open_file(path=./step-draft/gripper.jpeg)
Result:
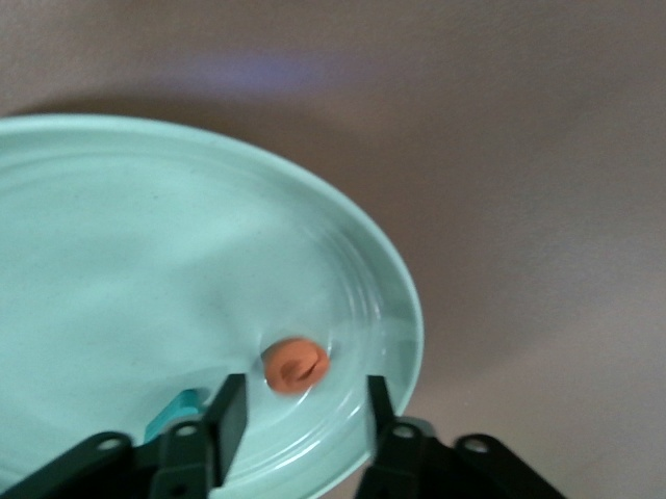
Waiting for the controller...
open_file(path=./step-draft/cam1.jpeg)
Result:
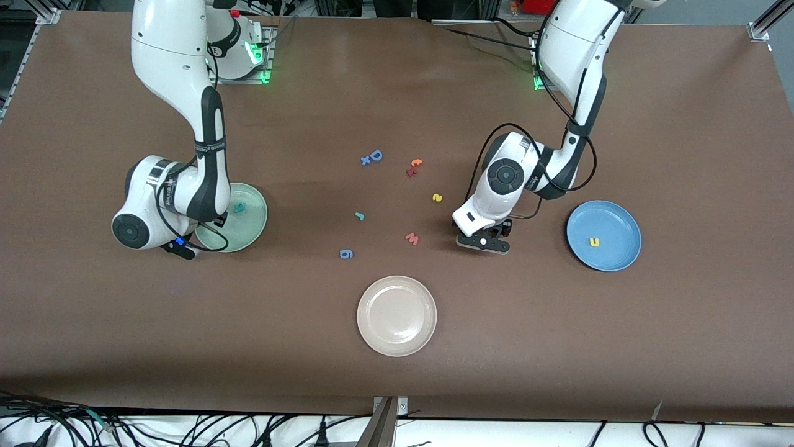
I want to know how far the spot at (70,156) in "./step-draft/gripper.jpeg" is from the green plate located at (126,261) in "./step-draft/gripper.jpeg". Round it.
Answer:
4 cm.
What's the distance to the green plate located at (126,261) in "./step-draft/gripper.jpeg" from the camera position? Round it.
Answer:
13 cm.
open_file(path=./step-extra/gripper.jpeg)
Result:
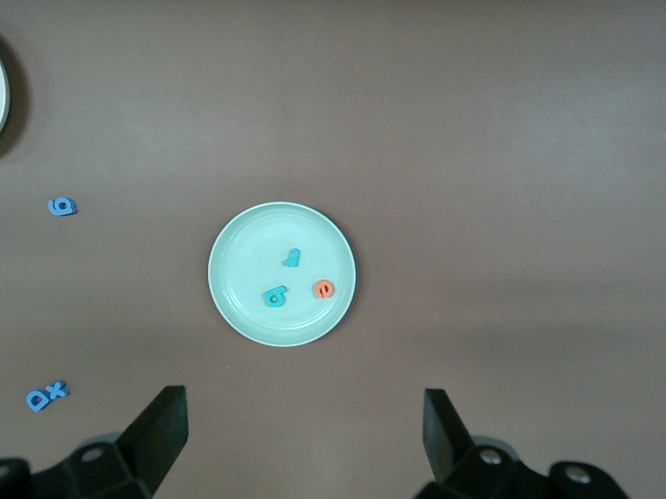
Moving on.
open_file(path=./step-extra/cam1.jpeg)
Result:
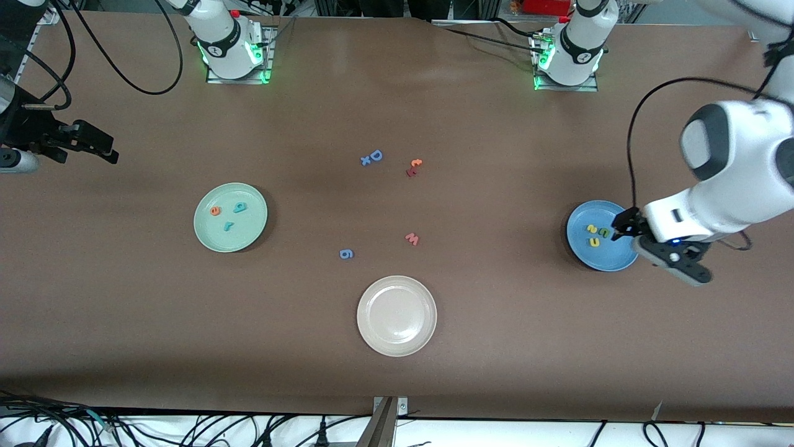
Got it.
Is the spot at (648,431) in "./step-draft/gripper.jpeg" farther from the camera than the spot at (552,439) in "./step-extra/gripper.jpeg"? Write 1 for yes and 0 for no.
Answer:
0
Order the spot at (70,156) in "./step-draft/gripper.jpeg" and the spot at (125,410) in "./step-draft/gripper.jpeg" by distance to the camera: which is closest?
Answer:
The spot at (70,156) in "./step-draft/gripper.jpeg".
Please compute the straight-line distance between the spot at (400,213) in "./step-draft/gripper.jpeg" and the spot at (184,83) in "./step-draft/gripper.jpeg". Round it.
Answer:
9 cm.
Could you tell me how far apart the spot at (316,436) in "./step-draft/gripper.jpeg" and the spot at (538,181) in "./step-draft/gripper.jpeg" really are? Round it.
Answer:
15 cm.
